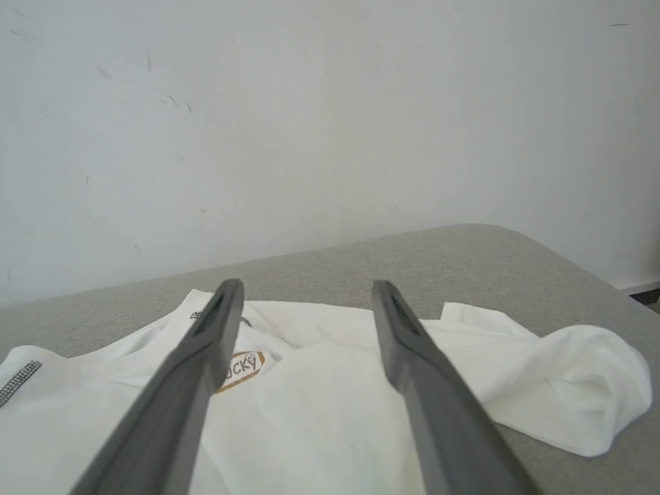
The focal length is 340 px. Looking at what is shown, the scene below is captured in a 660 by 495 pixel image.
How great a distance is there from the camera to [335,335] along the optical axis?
0.941ft

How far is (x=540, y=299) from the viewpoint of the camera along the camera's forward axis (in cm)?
32.3

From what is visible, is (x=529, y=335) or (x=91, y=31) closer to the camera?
(x=529, y=335)

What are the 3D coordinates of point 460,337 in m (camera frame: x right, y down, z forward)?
(0.097, 0.068, 0.259)

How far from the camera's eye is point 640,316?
0.298m

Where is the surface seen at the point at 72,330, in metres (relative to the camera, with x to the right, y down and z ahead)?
(-0.272, 0.088, 0.337)

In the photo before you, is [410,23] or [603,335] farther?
[410,23]

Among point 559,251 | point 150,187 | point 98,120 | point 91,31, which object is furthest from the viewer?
point 559,251

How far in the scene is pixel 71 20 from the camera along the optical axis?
0.389m

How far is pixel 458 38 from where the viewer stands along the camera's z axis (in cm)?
47.3

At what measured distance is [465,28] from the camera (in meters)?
0.468

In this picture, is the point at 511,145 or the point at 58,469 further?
the point at 511,145

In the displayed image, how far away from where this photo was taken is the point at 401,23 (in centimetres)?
45.4

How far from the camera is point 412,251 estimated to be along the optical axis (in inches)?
16.78

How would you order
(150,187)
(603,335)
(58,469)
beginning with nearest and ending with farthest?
(58,469)
(603,335)
(150,187)

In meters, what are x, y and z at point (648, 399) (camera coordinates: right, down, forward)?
(0.175, 0.083, 0.189)

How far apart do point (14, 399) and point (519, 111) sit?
666 millimetres

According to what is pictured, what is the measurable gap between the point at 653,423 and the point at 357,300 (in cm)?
21.9

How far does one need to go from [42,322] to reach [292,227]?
35.8 centimetres

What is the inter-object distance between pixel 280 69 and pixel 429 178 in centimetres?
28.6

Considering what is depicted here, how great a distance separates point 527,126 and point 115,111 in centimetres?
61.6

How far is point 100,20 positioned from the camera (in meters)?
0.395

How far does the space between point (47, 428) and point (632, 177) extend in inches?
34.11
